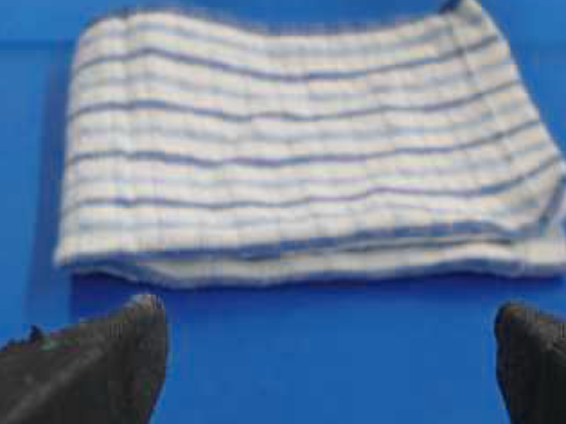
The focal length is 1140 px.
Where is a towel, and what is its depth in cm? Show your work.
Location: (311, 141)
Opposite edges: (65, 152), (550, 135)
Apparent size = √((550 − 65)² + (152 − 135)²) = 485 px
True size ≈ 18.2 cm
Distance = focal length × true size / apparent size = 1140 × 18.2 / 485 = 42.8 cm
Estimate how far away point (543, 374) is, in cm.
13.7
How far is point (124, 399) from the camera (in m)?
0.144
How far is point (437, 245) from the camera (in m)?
0.404
